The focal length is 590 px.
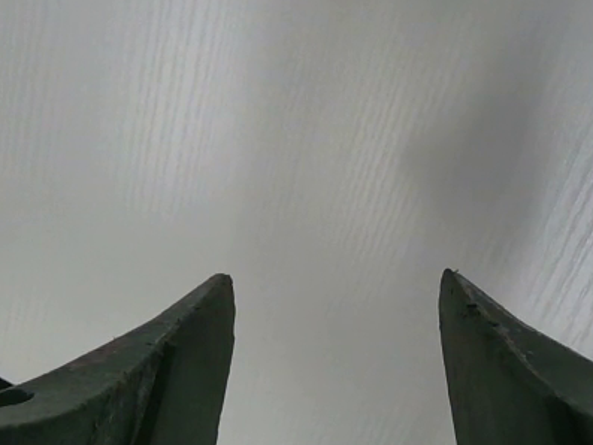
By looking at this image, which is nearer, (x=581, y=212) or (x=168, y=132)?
(x=581, y=212)

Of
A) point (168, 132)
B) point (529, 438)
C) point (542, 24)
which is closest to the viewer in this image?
point (529, 438)

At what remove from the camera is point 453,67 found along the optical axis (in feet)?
0.678

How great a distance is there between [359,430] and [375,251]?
88mm

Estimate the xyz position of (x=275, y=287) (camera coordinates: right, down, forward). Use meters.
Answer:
(-0.009, 0.029, 0.262)

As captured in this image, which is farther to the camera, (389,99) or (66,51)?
(66,51)

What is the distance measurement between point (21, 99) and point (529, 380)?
0.899 ft

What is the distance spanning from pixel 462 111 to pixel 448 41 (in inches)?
1.01

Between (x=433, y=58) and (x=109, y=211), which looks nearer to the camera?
(x=433, y=58)

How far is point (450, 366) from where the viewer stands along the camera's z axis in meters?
0.133

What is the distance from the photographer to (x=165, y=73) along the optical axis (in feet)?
0.829

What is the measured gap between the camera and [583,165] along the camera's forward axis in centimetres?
19.8

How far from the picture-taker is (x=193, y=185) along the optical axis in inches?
10.38

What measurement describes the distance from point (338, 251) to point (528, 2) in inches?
4.73

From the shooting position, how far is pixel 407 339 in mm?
245

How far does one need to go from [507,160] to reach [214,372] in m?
0.137

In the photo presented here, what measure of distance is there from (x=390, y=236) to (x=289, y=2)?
100 mm

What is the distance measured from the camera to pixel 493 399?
0.310 feet

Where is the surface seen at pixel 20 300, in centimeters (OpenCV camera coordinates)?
(-14.6, 4.2, 32.6)

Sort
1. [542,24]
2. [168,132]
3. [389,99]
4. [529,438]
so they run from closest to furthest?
[529,438] → [542,24] → [389,99] → [168,132]

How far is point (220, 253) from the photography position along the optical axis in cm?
26.8

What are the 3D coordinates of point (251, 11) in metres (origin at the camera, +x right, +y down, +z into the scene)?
(-0.017, -0.083, 0.230)

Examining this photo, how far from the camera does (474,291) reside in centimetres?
12.4
